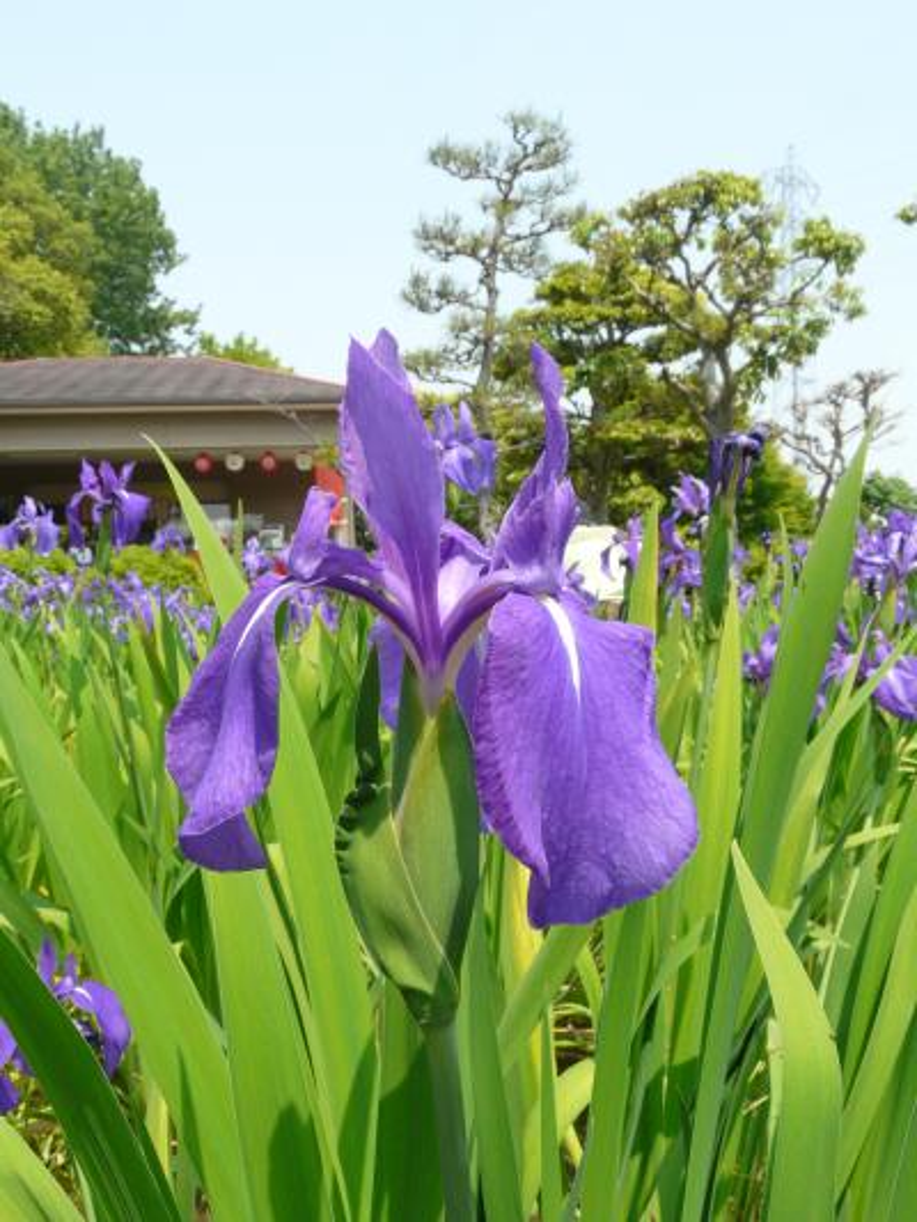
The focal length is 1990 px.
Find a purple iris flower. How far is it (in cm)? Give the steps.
Location: (434, 608)
Opposite edges: (306, 517), (672, 870)
Size in the image = sqrt((672 - 306)**2 + (870 - 517)**2) = 508 px
Real size ~ 10.8 cm
Distance from the camera = focal length * real size / size in the image = 1990 * 10.8 / 508 = 42.3 cm
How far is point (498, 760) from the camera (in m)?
0.395
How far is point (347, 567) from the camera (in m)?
0.445
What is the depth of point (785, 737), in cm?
54.8
